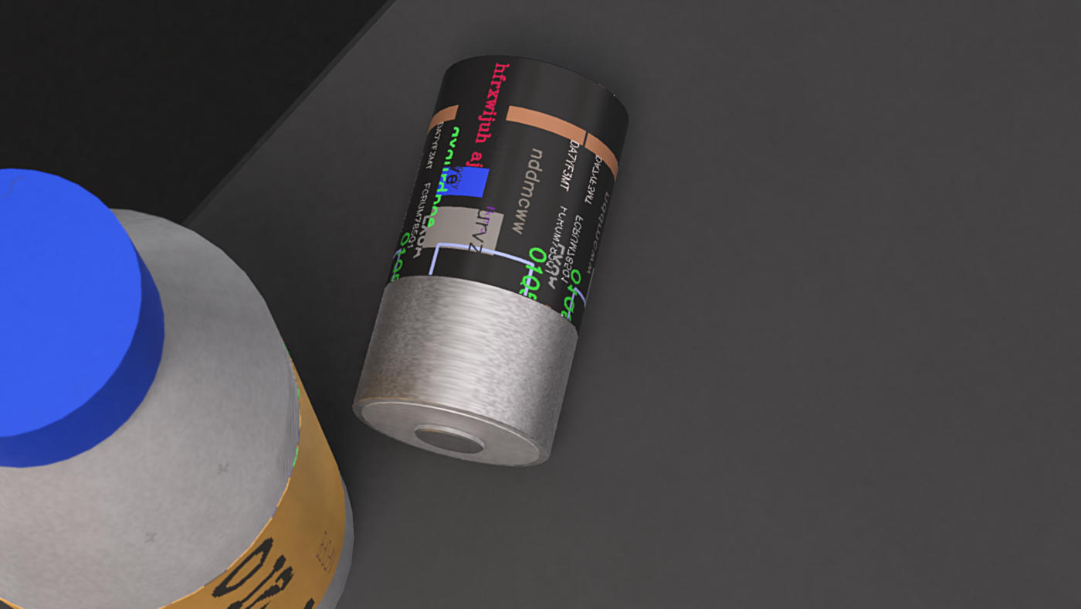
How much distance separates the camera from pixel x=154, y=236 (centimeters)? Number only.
23.2
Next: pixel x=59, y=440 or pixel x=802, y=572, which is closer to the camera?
pixel x=59, y=440
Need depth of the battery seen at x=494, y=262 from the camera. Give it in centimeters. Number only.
30.0
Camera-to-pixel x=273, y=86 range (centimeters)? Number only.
87.8
